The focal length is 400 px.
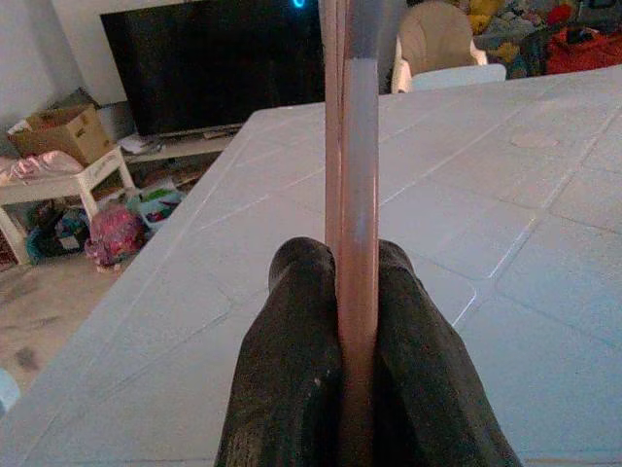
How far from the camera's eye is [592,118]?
0.517 m

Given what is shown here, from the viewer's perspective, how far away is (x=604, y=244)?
0.269 meters

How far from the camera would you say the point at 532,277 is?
24.8cm

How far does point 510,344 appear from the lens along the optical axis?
0.666 ft

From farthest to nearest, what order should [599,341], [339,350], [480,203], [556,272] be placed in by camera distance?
[480,203] > [556,272] > [599,341] > [339,350]

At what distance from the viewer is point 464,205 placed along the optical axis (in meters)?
0.343

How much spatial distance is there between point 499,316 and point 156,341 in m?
0.197

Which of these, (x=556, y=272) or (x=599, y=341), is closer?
(x=599, y=341)

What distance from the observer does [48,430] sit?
184mm

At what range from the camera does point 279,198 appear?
1.315 ft

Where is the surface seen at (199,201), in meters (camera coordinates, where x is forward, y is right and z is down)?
(0.419, -0.121, -0.030)

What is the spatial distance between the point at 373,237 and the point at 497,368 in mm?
161

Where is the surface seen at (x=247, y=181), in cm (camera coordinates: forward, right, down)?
(45.8, -7.7, -5.7)

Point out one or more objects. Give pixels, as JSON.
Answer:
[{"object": "black television screen", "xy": [213, 64]}]

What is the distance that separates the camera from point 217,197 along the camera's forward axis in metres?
0.422

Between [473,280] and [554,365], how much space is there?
72mm

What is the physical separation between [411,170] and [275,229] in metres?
0.173

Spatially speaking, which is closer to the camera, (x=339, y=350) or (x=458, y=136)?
(x=339, y=350)
